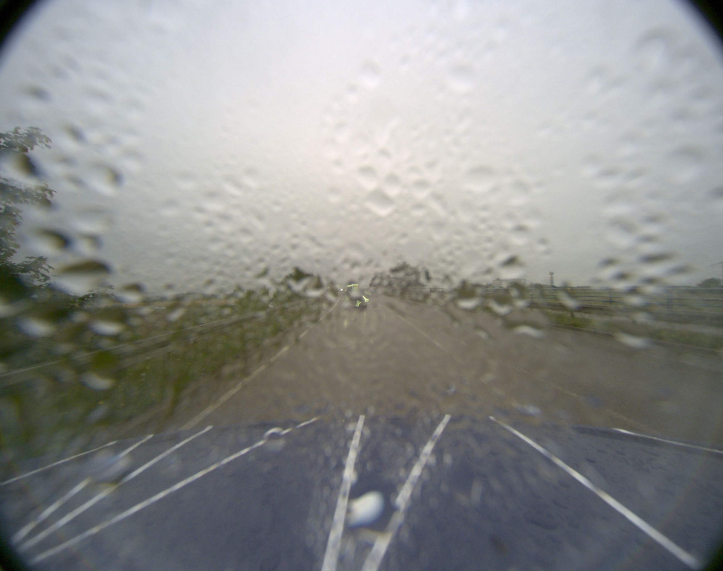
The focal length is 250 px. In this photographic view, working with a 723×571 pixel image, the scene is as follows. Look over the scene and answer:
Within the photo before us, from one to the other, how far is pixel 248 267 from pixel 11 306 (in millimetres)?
4641

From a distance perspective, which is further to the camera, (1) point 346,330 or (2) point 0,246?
(1) point 346,330

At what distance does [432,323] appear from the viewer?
34.8 ft

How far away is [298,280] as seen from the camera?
35609 mm

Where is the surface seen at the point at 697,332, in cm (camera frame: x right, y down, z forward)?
(828, 108, 629)

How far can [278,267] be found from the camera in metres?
8.47

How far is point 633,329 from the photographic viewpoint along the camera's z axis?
7.77 m

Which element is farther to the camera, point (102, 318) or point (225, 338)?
point (102, 318)

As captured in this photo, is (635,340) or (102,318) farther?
(635,340)

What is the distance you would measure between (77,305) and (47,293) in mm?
552

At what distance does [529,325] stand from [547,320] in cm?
71

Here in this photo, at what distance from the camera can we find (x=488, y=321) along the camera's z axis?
1122cm

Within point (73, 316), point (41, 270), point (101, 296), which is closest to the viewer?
point (41, 270)

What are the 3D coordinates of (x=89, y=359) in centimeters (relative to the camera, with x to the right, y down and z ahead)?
(-675, 174, 626)

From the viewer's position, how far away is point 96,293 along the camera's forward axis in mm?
5991

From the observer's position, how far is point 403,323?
34.5ft

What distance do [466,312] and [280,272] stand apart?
11.3m

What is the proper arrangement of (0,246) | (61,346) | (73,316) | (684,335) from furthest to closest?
(61,346), (684,335), (73,316), (0,246)

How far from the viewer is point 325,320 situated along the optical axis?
40.8ft

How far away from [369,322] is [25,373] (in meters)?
9.24

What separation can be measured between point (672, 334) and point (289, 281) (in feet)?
109

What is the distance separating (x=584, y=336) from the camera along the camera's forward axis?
26.3ft

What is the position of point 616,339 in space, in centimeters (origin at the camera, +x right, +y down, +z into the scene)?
(719, 144, 721)
